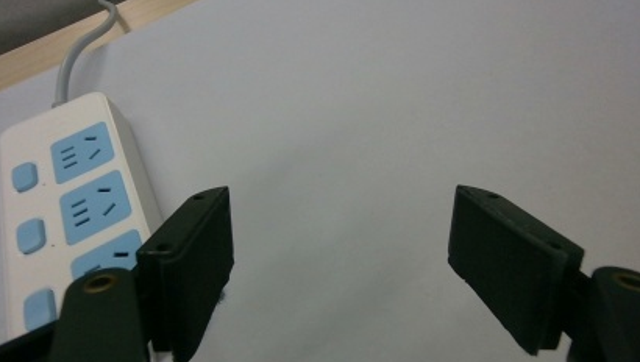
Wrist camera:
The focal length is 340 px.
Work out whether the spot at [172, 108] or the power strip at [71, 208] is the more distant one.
The more distant is the spot at [172, 108].
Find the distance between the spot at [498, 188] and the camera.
Somewhere near 197 mm.
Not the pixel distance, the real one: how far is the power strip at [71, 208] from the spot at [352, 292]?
I'd say 154 mm.
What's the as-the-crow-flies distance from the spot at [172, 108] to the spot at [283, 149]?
Somewhere around 96 mm.
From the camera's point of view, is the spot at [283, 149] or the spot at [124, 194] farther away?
The spot at [283, 149], it's more distant.
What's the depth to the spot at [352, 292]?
That's 173 mm.
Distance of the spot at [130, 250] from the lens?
Looks like 162 mm.
